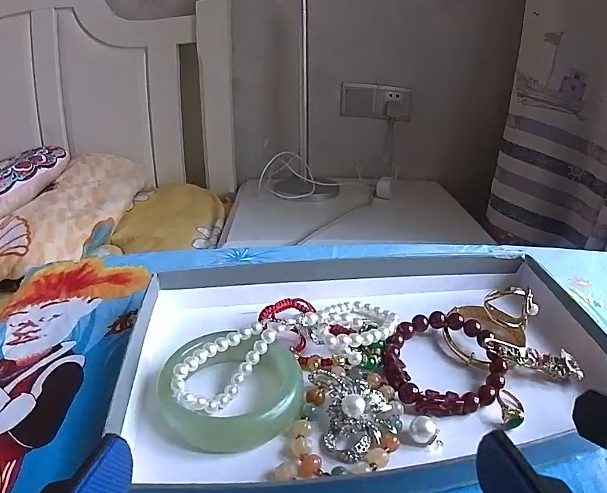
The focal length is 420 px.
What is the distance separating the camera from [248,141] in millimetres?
1023

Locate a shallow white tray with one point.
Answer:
[197,477]

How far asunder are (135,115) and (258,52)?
33.0 centimetres

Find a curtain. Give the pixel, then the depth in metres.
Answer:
(598, 77), 0.618 metres

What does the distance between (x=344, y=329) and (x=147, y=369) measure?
4.74 inches

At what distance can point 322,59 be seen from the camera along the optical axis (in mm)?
944

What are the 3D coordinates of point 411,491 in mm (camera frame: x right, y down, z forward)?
(46, 102, 152)

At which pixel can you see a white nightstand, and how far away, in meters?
[360,219], 0.806 meters

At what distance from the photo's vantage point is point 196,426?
0.576 ft

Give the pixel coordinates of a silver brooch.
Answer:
(353, 416)

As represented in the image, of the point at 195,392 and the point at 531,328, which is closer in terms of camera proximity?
the point at 195,392

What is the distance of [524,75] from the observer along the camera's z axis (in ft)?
2.38

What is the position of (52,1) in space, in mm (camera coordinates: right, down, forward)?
(-613, -652, 783)

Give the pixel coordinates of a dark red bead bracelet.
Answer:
(441, 372)

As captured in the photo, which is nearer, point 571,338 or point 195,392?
point 195,392

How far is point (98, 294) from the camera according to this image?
0.31 metres

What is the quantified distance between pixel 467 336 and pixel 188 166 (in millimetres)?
894

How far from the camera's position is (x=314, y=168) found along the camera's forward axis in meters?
1.05

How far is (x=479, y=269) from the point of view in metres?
0.31

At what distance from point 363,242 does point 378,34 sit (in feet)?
1.82

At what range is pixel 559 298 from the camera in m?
0.27

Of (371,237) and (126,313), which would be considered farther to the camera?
(371,237)

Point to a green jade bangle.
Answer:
(231,426)
